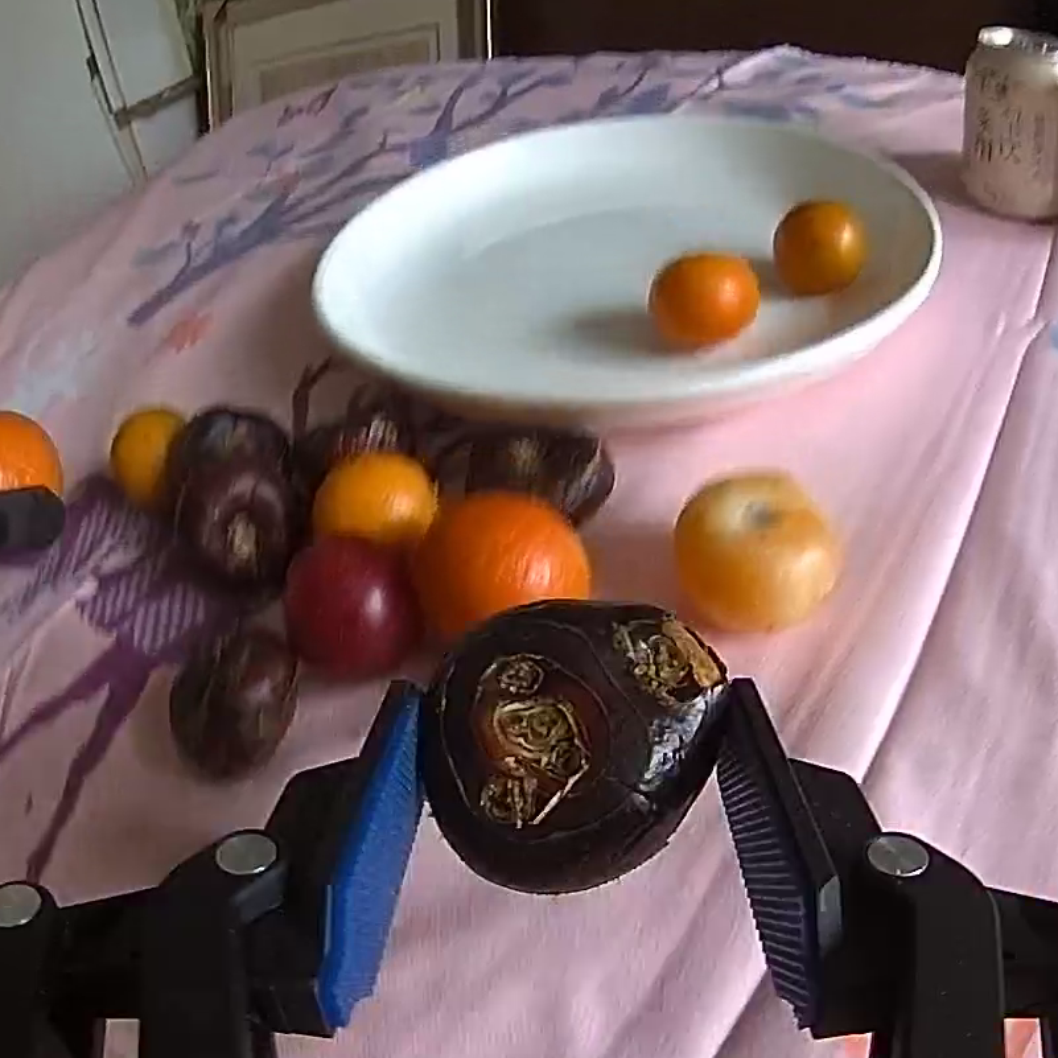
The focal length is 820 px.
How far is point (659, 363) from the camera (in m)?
0.287
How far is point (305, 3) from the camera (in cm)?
122.5
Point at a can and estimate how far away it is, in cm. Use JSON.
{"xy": [1021, 81], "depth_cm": 30.5}
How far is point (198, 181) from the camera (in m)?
0.557
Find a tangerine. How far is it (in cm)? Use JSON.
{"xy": [493, 552], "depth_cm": 18.8}
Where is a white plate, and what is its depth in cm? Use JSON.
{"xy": [493, 284], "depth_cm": 35.1}
